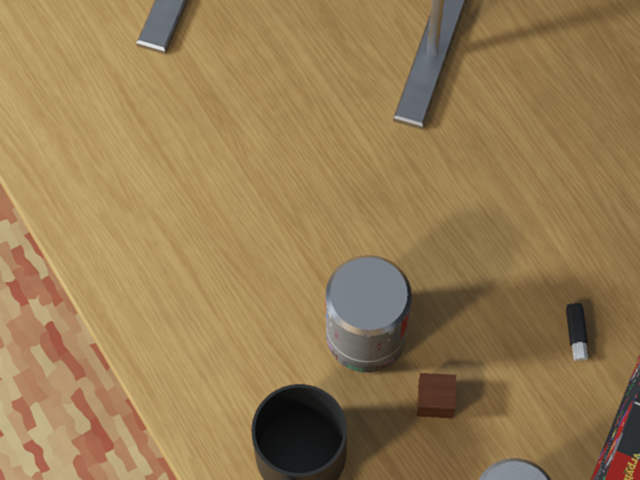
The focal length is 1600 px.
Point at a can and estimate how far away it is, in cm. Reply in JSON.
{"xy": [367, 313], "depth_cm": 135.6}
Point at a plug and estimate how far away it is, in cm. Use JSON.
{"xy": [577, 331], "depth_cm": 145.1}
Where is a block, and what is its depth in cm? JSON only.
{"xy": [436, 395], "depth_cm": 141.1}
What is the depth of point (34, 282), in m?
2.224
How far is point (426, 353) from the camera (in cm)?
145.8
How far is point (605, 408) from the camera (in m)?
1.436
